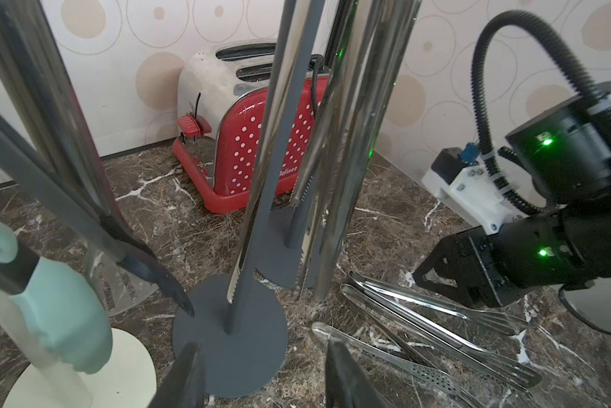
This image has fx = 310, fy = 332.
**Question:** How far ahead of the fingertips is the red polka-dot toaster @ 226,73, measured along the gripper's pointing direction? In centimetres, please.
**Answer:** Estimated 38.3 centimetres.

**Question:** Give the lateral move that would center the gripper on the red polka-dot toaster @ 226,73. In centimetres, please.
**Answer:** Looks like 5.1 centimetres to the left.

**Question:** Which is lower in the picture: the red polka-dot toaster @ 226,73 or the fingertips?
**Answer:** The fingertips are lower in the picture.

